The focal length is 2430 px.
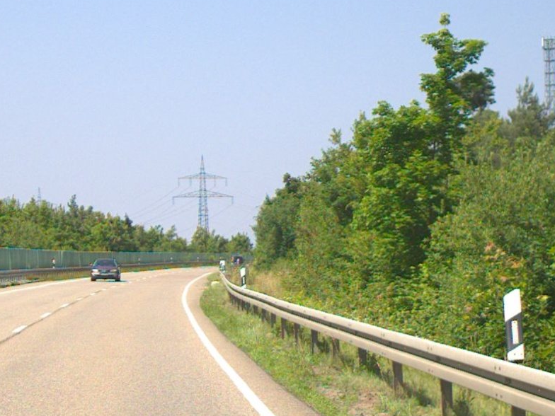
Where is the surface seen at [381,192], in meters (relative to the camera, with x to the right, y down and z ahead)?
(2.77, -0.41, 65.02)

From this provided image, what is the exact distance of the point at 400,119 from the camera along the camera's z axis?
175 ft

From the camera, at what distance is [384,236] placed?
64.9 meters

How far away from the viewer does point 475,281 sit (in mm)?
41998

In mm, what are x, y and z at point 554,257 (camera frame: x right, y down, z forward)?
(4264, 761, 37677)

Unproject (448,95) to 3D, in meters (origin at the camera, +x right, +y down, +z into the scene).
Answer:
(3.69, -2.43, 53.00)

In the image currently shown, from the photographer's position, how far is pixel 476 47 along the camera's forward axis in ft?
174

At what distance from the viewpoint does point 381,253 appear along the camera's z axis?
204ft

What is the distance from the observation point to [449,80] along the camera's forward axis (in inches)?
2072

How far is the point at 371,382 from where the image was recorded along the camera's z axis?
2885 cm

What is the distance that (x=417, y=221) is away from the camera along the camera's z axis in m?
53.3

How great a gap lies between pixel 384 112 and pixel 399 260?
25.8 ft

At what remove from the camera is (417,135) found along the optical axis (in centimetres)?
5308
